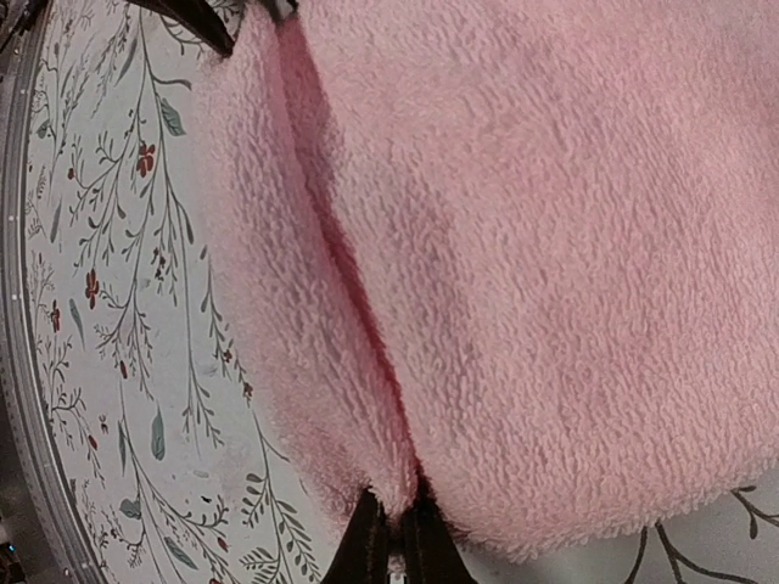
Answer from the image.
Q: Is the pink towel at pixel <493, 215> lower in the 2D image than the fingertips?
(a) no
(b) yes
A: (a) no
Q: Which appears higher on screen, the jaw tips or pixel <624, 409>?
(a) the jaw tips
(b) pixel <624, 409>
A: (b) pixel <624, 409>
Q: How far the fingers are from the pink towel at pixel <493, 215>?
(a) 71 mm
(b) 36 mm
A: (a) 71 mm
